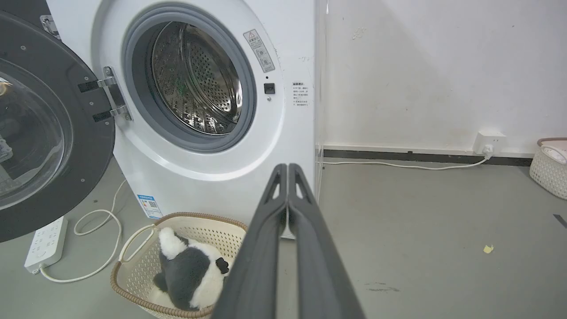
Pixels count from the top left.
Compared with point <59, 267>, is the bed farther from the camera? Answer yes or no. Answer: Not in the image
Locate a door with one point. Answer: <44, 133>
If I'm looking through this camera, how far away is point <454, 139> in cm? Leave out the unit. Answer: 93.1
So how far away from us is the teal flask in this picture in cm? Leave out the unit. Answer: Not in this picture
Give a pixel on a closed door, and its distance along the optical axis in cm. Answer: Not in view
